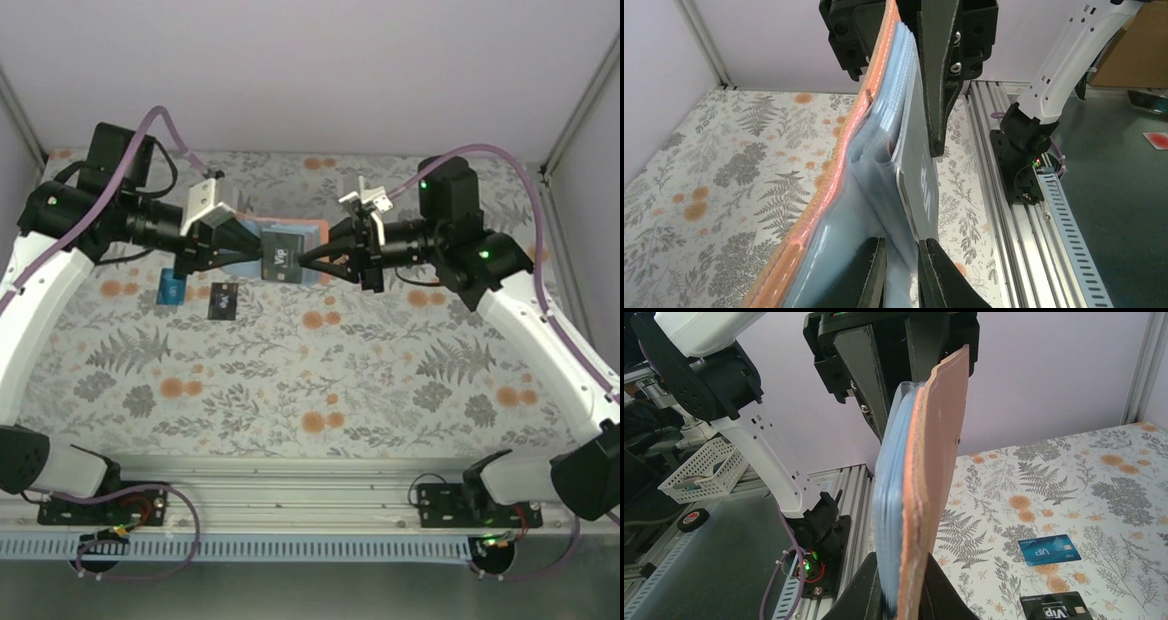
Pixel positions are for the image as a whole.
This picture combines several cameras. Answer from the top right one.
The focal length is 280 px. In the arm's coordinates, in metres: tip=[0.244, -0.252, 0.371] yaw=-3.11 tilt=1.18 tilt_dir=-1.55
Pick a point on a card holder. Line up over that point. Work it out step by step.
Card holder: at (829, 218)
Where the gripper would land: (902, 253)
Gap right in the picture ~ -0.016 m
Gap up in the picture ~ -0.008 m, ignoring height (the point only appears above the landing spot because of the viewpoint)
Picture right, in the arm's axes = (cos(yaw), sin(yaw)) = (cos(-3.11), sin(-3.11)) = (-1.000, -0.032)
Picture up, in the arm's axes = (-sin(yaw), cos(yaw)) = (0.032, -1.000)
Move = gap right * picture right + gap up * picture up = -0.016 * (-1.000, -0.032) + (-0.008) * (0.032, -1.000) = (0.016, 0.009) m
Target = tip + move = (0.244, -0.252) + (0.016, 0.009) = (0.260, -0.243) m
Length of the move = sqrt(0.016**2 + 0.009**2) = 0.018 m
Lined up before the move (within 0.02 m)? 0.018 < 0.02, so yes
